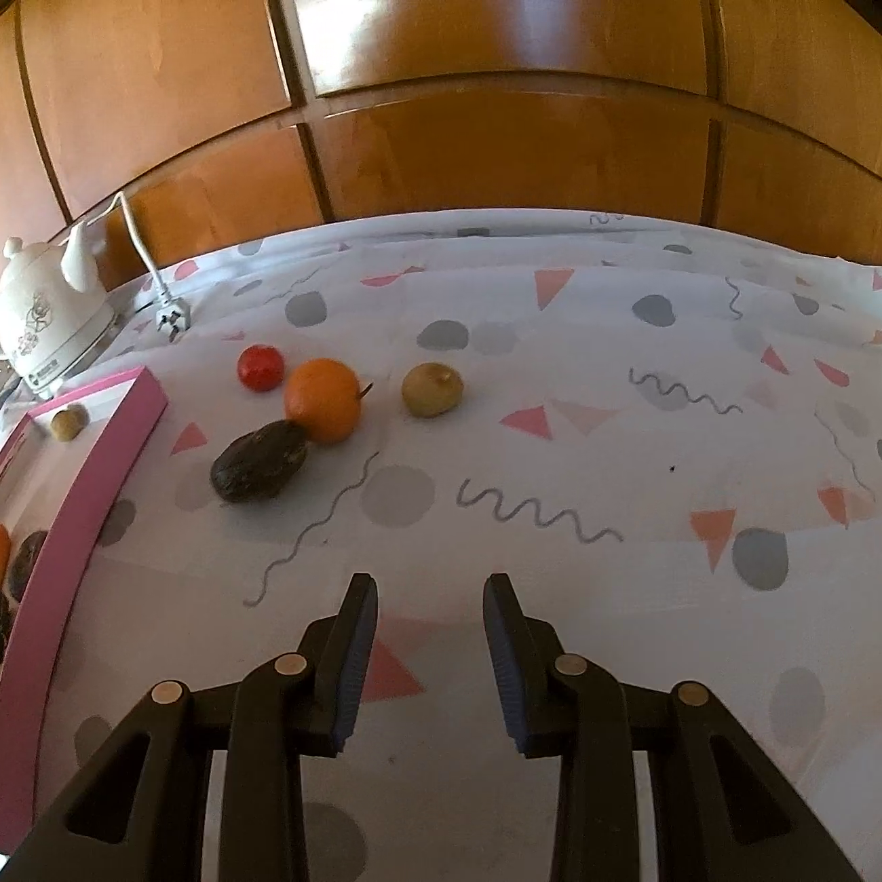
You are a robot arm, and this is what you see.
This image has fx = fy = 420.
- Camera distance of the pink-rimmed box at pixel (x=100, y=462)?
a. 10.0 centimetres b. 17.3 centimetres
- b
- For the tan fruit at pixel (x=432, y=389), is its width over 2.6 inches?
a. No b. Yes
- a
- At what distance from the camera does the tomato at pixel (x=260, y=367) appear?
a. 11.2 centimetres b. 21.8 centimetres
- b
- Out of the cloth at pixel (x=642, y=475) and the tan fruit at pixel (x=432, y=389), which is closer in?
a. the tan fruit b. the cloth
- b
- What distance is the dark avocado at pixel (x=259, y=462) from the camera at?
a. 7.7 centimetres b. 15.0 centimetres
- b
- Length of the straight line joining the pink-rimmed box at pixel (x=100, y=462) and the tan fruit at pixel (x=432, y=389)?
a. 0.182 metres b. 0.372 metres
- a
